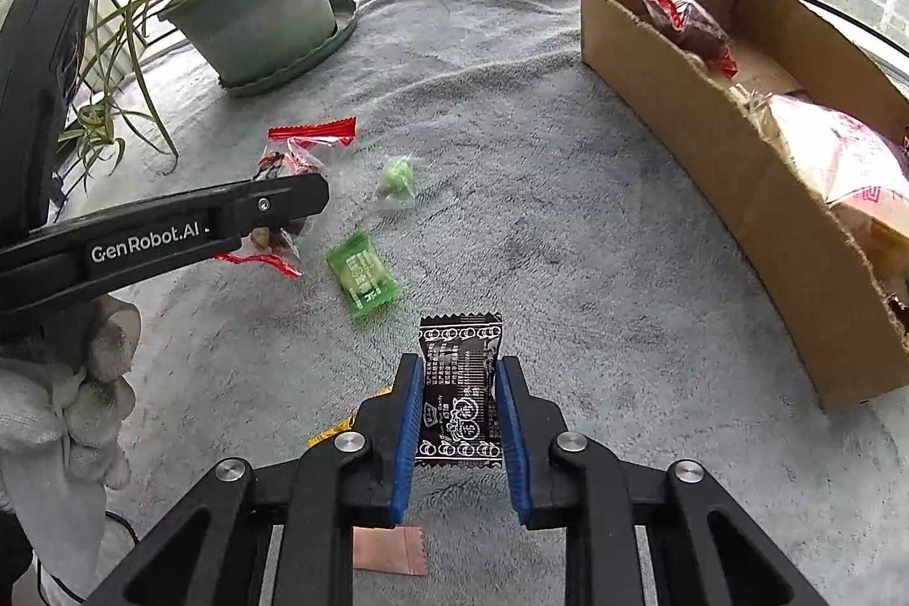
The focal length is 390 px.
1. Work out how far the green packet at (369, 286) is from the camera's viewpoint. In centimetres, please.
It's roughly 17.2 centimetres from the lens.
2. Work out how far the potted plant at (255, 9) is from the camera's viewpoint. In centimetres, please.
It's roughly 22.0 centimetres from the lens.
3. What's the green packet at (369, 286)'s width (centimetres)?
2.2 centimetres, roughly.
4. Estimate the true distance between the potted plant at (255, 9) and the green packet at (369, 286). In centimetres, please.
Roughly 23.5 centimetres in a straight line.
